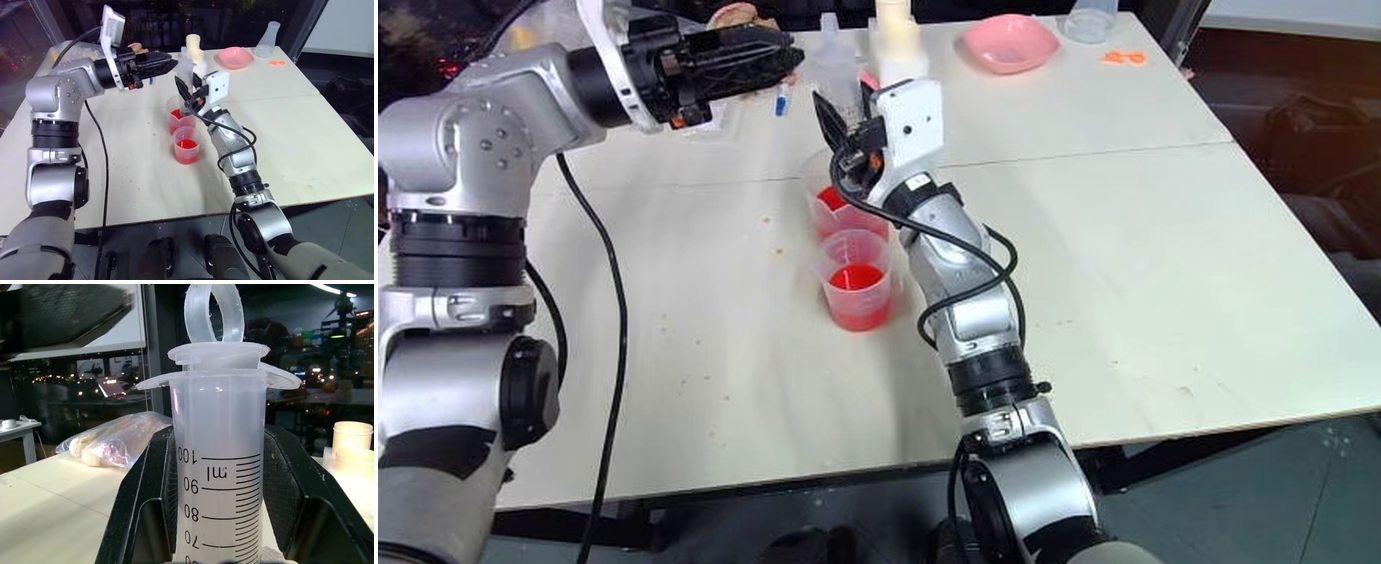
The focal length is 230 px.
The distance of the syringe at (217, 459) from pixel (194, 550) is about 37 mm.
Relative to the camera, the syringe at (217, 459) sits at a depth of 74 mm.
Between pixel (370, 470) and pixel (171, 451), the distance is 370 mm.
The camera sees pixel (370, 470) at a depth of 325 mm.
